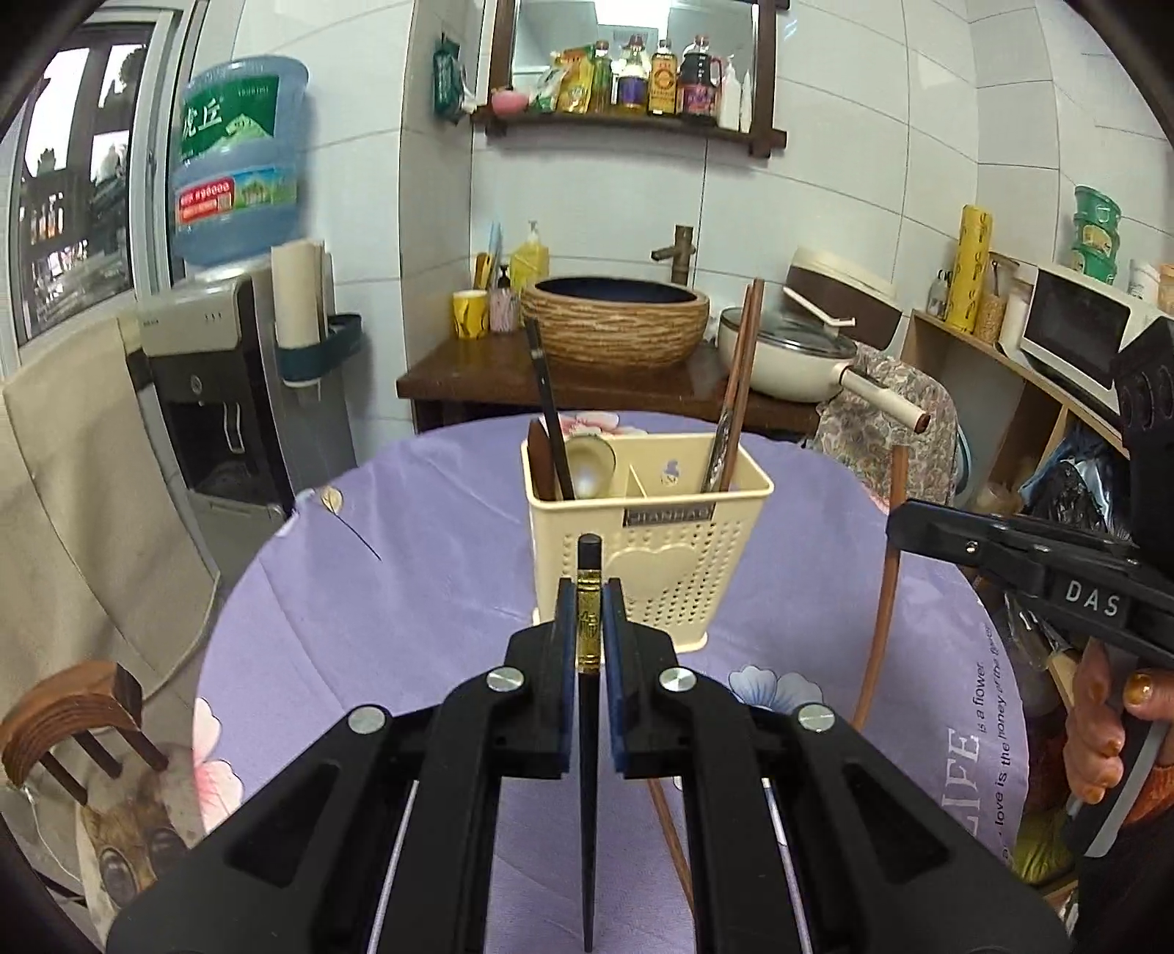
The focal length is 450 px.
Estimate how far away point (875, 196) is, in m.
0.86
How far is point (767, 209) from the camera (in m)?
0.94
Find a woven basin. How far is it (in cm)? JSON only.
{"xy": [593, 319], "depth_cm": 72.6}
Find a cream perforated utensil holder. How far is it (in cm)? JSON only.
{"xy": [674, 544], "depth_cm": 25.4}
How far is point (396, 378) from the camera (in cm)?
84.1
